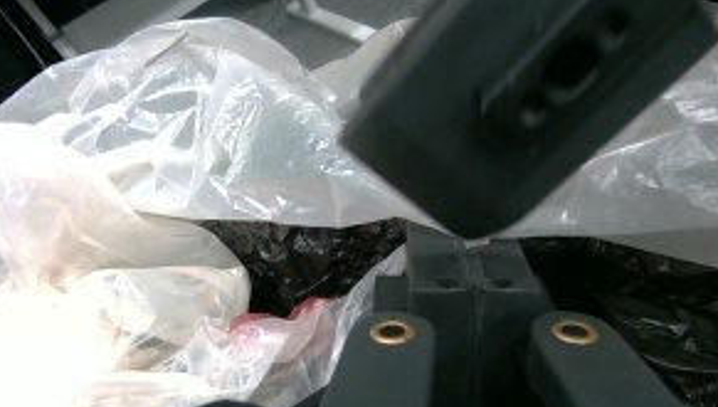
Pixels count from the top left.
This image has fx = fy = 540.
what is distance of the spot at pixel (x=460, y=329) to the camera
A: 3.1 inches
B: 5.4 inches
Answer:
A
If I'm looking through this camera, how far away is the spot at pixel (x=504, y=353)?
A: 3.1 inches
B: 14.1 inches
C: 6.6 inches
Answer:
A
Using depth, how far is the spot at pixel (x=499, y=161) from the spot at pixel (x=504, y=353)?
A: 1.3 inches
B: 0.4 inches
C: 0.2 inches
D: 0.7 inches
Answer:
A
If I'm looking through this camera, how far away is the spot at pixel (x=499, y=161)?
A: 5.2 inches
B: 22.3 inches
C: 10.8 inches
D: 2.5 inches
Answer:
D
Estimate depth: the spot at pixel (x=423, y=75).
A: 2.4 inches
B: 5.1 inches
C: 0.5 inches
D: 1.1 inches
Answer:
A
